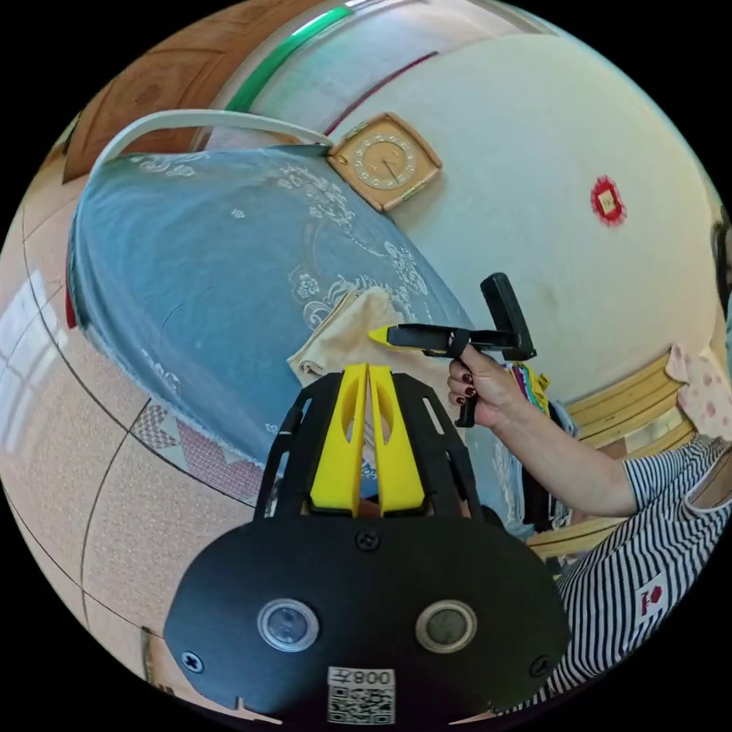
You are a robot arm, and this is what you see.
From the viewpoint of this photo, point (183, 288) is 8.0 inches away.
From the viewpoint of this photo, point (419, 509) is 2.3 inches away.
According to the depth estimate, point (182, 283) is 7.9 inches from the camera.
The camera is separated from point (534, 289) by 40.3 inches.
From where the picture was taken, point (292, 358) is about 9.9 inches away.
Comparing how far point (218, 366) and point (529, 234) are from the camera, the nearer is point (218, 366).
